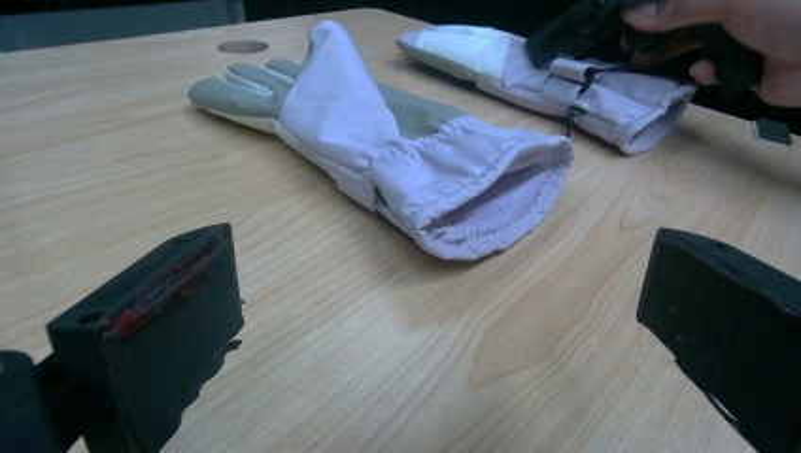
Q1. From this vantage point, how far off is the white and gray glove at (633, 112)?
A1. 27.4cm

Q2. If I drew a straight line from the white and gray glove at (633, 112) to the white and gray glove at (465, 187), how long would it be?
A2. 17.3cm

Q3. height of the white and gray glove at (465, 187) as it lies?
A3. 5.6cm

